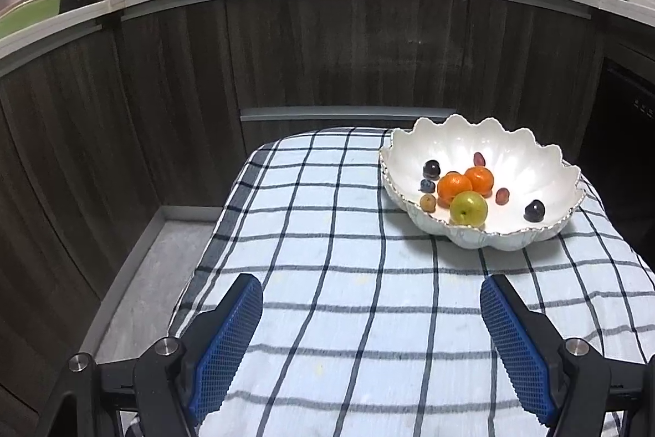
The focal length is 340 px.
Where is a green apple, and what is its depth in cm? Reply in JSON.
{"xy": [468, 208], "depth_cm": 39.3}
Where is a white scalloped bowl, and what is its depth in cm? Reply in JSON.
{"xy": [520, 158], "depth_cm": 51.0}
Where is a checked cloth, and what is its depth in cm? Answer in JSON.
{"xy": [353, 311], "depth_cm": 32.5}
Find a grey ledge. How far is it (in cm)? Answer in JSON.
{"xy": [154, 272], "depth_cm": 91.2}
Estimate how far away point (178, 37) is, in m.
0.732
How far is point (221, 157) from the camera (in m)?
0.958
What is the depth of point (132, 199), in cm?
88.2
